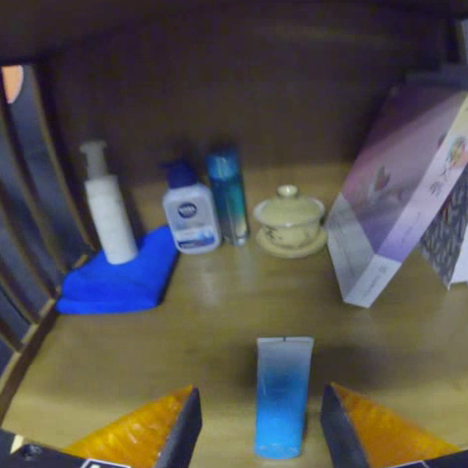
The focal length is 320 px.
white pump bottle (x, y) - (108, 203)
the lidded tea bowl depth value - 34.1cm
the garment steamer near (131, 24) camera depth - Not in this picture
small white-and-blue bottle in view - Yes
